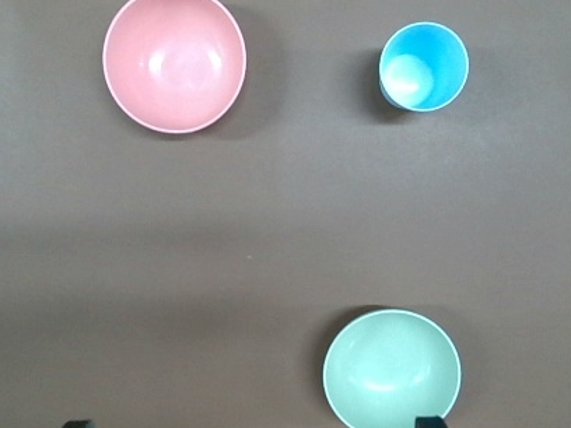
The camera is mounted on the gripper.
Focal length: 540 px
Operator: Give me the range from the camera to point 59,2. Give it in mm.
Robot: I'd estimate 555 mm.
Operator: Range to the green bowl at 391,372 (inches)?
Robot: Close to 22.4 in.
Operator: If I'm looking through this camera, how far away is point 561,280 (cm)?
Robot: 55.5 cm from the camera.
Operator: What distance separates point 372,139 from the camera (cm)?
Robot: 55.2 cm.
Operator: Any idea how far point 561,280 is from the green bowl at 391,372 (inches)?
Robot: Just about 8.0 in.
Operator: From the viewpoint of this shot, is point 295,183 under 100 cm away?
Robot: yes
